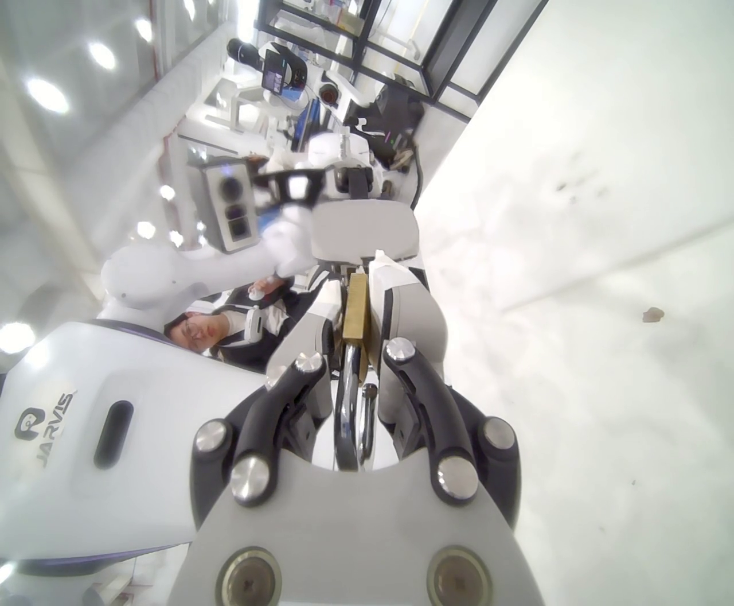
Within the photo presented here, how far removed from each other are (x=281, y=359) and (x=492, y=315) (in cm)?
32.0

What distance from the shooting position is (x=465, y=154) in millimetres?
457

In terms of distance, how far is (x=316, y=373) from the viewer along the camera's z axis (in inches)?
3.11

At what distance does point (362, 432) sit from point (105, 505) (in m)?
0.34

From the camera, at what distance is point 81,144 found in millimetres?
3357

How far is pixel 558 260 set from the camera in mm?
276

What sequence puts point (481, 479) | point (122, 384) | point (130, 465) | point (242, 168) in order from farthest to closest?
point (122, 384) > point (130, 465) > point (242, 168) > point (481, 479)

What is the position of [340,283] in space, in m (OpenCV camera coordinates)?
(-0.009, -0.004, 0.119)

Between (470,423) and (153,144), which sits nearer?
(470,423)

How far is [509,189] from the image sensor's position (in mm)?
352

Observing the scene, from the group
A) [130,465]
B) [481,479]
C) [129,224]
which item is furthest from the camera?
[129,224]

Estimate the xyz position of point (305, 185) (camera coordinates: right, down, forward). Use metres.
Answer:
(-0.054, -0.102, 0.259)

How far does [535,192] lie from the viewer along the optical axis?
1.032ft

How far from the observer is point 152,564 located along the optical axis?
80.09 inches

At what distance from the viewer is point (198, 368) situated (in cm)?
36.9

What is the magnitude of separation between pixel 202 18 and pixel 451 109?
5.57m

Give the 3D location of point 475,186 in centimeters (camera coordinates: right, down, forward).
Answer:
(17.3, -16.4, 42.0)

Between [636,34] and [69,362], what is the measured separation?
0.67 meters

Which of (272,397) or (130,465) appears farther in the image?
(130,465)

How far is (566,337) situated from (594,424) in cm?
7.7

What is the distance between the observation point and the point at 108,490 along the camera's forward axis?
25.5cm

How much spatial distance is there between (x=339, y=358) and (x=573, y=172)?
0.32m

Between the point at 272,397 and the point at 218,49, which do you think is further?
the point at 218,49
